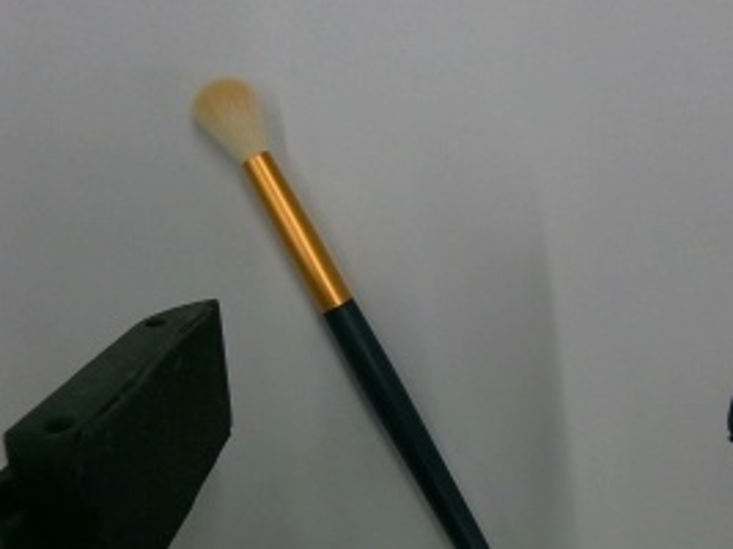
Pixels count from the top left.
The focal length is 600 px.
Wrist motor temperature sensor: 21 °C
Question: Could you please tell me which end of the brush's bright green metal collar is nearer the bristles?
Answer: The collar is gold-coloured, not green.

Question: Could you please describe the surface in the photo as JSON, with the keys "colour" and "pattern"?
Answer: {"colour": "light grey", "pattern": "plain"}

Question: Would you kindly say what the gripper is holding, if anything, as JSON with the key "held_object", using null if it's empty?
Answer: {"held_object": null}

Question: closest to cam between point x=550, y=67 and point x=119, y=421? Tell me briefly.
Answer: Going with point x=119, y=421.

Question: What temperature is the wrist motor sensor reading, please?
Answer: 21 °C

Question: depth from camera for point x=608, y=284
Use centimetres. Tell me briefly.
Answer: Depth: 14.2 centimetres.

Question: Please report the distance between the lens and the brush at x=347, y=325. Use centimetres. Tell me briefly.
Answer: Maybe 12.7 centimetres.

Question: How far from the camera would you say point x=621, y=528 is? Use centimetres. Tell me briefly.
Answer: Roughly 13.9 centimetres.

